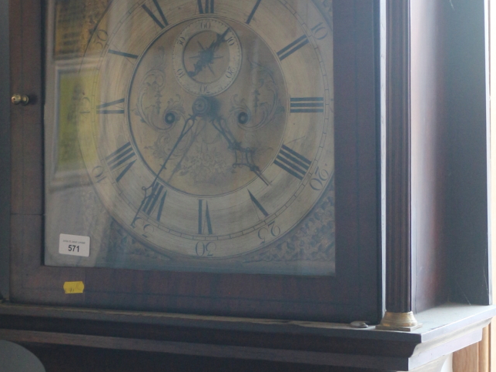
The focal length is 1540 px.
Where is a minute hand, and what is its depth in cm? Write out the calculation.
Position in the image: (165, 162)
Opposite edges: (132, 222), (195, 113)
Apparent size = sqrt((195 - 132)^2 + (222 - 113)^2) = 126 px
Physical size ≈ 12.7 cm
Distance = focal length * physical size / apparent size = 1540 * 12.7 / 126 = 155.2 cm
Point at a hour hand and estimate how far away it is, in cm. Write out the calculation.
Position in the image: (237, 148)
Opposite edges: (214, 118), (267, 185)
Apparent size = sqrt((267 - 214)^2 + (185 - 118)^2) = 85 px
Physical size ≈ 8.5 cm
Distance = focal length * physical size / apparent size = 1540 * 8.5 / 85 = 154.0 cm
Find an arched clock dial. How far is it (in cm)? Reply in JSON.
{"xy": [211, 106], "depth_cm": 154.1}
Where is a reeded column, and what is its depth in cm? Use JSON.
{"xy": [398, 104], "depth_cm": 142.3}
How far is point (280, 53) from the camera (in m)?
1.506
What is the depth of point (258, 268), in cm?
149.4
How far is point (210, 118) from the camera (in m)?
1.542
